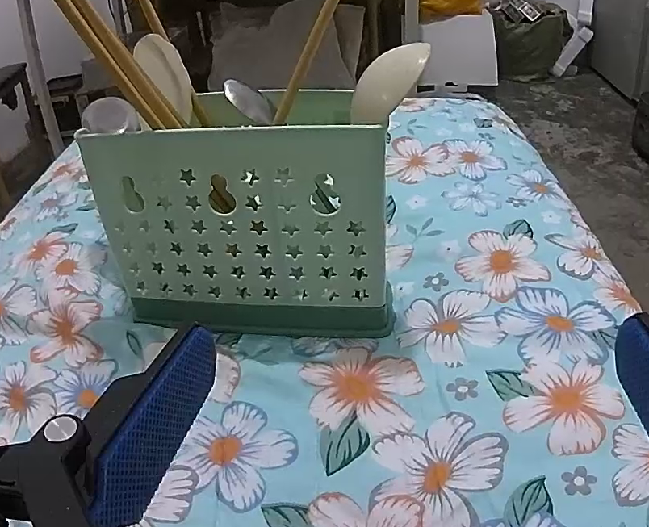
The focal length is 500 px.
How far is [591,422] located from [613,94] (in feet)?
6.805

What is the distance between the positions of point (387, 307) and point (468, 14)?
1827mm

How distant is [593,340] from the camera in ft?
0.906

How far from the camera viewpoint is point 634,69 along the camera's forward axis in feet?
5.242

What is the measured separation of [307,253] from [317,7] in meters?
1.484

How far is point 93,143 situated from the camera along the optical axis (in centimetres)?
25.9

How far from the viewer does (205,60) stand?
4.849 feet

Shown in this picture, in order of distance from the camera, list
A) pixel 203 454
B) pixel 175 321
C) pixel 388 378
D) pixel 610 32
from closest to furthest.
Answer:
pixel 203 454, pixel 388 378, pixel 175 321, pixel 610 32

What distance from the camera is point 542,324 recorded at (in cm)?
29.3

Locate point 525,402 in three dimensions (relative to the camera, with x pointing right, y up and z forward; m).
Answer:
(0.110, -0.082, 0.259)

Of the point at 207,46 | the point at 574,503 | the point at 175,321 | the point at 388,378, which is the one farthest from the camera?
the point at 207,46

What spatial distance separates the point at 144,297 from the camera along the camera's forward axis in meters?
0.328

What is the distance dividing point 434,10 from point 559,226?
1668 mm

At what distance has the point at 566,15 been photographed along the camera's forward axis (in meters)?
1.830

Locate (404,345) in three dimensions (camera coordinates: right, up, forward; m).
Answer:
(0.048, -0.051, 0.304)

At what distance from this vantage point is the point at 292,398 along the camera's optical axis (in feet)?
0.917

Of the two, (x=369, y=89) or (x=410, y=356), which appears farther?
(x=410, y=356)

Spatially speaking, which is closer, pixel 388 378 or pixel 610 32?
pixel 388 378

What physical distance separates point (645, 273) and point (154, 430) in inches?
47.04

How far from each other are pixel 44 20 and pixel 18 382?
2.173 meters

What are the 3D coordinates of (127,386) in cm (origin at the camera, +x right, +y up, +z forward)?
(-3.9, -2.5, 9.0)

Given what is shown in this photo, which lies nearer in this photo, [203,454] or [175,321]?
[203,454]

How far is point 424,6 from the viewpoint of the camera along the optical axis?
170.8cm
